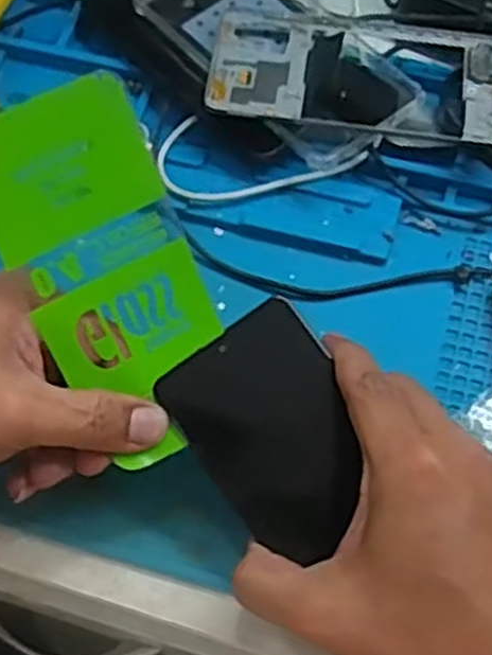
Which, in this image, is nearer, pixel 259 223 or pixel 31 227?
pixel 31 227

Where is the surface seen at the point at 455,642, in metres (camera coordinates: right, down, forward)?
(0.074, 0.111, 0.279)

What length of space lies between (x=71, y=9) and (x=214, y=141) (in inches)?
4.98

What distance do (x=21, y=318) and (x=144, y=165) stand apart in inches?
3.09

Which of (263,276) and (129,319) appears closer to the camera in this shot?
(129,319)

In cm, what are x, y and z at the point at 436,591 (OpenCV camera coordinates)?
(6.8, 9.4, 28.4)

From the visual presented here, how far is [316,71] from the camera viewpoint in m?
0.453

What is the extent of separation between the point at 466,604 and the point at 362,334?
0.164 meters

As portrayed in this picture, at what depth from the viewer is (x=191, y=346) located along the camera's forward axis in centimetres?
35.4

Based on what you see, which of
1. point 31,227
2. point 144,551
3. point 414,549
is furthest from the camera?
point 144,551

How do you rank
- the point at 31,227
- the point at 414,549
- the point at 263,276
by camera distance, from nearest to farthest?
the point at 414,549
the point at 31,227
the point at 263,276

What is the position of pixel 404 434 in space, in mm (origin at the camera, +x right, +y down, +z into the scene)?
(60, 40, 305)

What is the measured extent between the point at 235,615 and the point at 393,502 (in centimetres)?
10.3

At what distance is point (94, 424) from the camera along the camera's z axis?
31.9 cm

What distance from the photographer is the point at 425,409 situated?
32.8 cm

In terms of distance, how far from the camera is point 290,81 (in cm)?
44.9

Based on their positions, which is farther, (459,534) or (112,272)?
(112,272)

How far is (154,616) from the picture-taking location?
0.354m

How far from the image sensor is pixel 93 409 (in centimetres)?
32.1

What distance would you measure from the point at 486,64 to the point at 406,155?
6.4cm

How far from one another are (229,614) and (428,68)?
325mm

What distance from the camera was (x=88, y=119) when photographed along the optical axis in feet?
1.039

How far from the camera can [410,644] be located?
0.282 m
